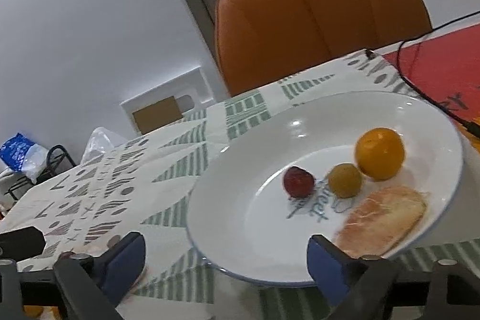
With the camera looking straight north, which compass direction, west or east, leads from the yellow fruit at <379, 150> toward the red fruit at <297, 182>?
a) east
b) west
b
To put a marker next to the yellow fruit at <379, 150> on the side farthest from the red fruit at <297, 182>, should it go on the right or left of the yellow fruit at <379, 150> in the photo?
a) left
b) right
b
